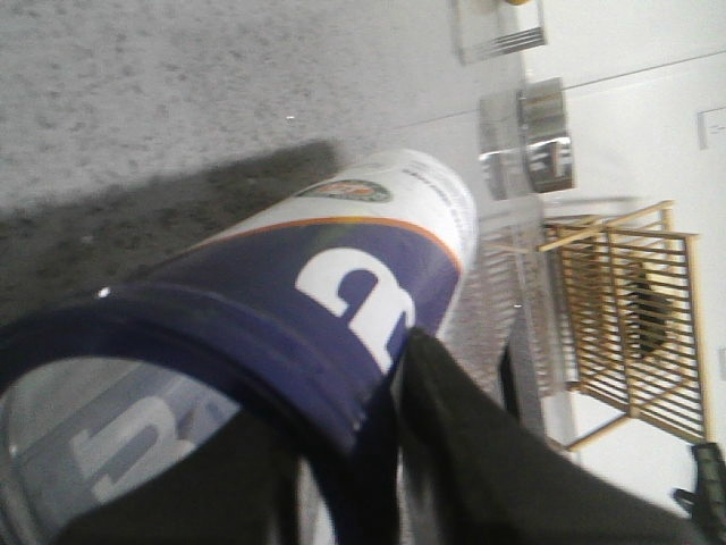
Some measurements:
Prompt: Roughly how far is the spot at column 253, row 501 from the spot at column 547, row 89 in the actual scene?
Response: ~119.8 centimeters

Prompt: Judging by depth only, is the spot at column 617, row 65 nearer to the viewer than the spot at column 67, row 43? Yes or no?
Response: no

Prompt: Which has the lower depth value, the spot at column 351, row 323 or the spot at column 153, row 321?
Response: the spot at column 153, row 321

